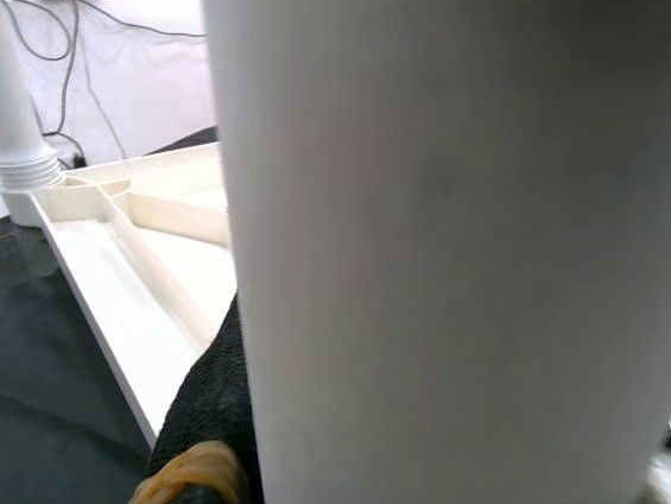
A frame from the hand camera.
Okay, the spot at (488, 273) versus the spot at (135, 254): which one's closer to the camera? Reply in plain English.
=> Of the spot at (488, 273) and the spot at (135, 254), the camera is closer to the spot at (488, 273).
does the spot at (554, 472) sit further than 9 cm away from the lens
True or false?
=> false
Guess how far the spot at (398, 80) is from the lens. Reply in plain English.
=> In this image, the depth of the spot at (398, 80) is roughly 4.2 cm.
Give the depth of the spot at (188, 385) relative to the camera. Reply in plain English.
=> The estimated depth of the spot at (188, 385) from the camera is 7.0 cm.
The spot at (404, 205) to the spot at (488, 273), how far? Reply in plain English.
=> As the crow flies, the spot at (404, 205) to the spot at (488, 273) is 1.1 cm.
